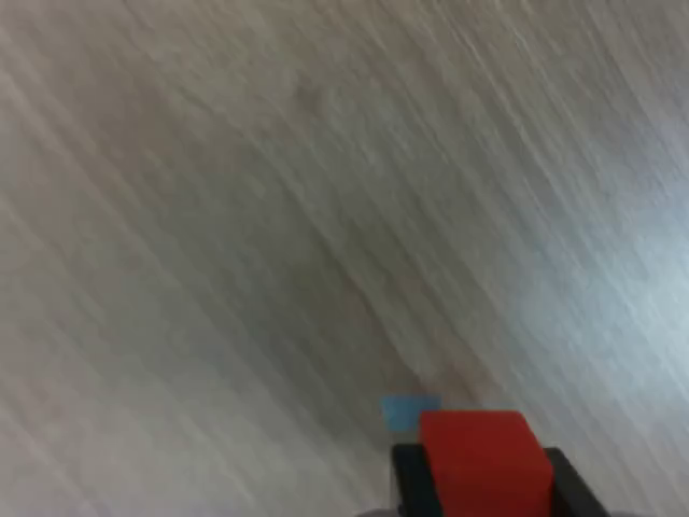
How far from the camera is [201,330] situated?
174mm

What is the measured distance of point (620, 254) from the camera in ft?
0.558

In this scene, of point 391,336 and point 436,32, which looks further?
point 391,336

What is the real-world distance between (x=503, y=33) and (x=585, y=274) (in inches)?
2.52

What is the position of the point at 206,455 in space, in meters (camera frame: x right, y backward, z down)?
(-0.038, -0.184, 0.054)

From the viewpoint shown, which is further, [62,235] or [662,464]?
[662,464]

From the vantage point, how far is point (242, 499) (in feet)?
0.618

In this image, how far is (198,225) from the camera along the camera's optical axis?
0.166m

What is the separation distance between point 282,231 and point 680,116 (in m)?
0.101

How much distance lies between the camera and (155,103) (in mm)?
158

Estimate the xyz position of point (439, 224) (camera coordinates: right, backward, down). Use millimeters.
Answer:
(25, -167, -9)

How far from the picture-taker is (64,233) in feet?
0.546

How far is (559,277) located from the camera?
171 mm

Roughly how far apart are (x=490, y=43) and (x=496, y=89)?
1.1 cm

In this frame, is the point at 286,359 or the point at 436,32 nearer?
the point at 436,32

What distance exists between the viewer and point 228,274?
6.69 inches

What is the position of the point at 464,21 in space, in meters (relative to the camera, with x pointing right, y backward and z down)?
(0.028, -0.154, -0.056)

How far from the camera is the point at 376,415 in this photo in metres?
0.182

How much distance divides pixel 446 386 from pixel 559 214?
54mm

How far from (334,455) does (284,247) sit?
0.062 m

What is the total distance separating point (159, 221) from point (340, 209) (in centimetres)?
4.6
